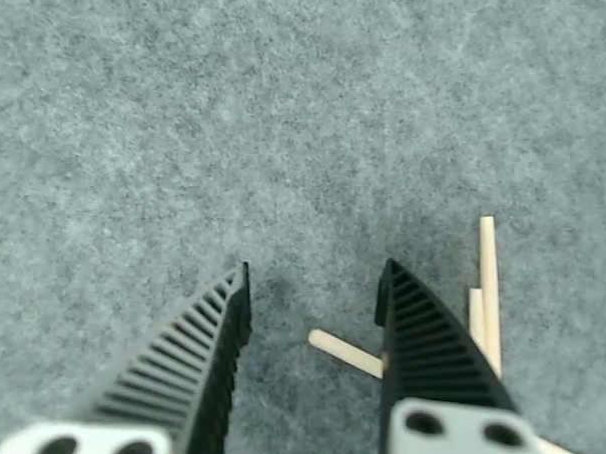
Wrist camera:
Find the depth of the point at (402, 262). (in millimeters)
161
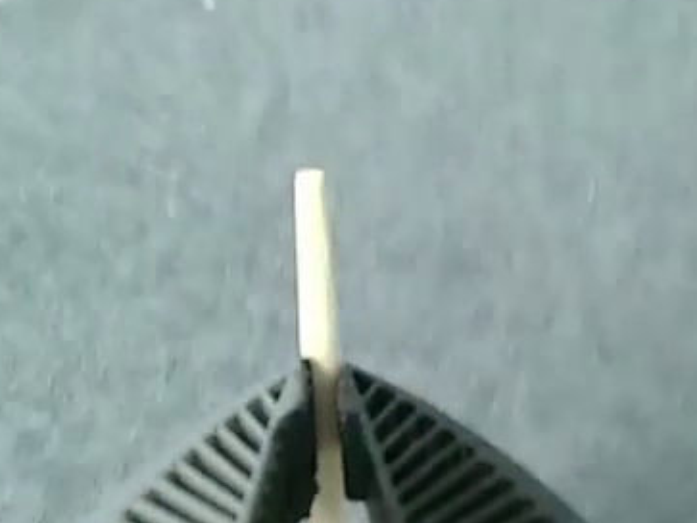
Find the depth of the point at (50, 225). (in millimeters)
350
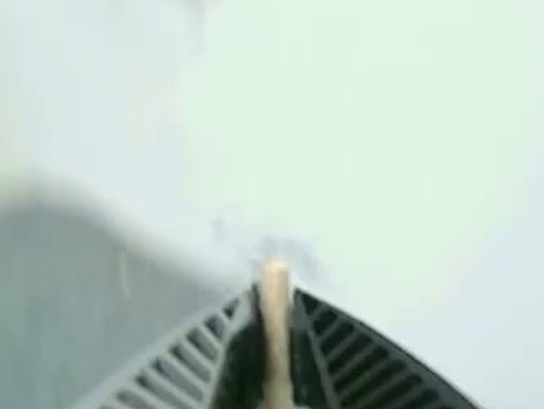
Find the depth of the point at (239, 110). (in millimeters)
532
